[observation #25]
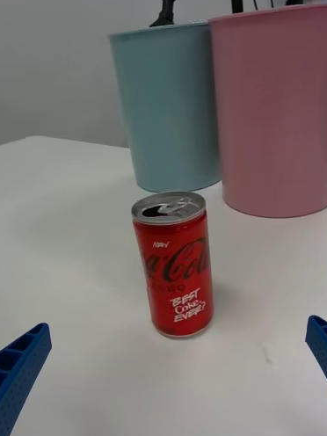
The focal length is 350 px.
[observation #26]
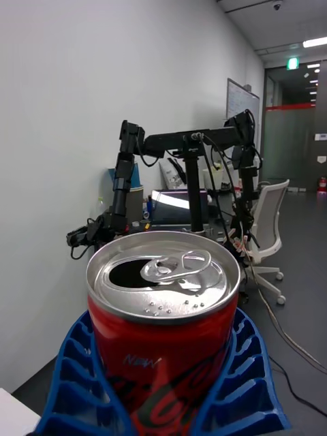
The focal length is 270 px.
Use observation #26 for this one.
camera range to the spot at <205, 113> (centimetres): 316.2
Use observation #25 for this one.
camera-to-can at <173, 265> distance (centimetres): 23.2
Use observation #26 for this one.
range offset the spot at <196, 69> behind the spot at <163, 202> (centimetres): 117.6
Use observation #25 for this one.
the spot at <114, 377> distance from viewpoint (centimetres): 24.1
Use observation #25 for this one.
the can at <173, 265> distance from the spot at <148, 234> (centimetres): 2.7
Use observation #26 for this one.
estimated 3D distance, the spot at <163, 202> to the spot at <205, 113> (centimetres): 196.3
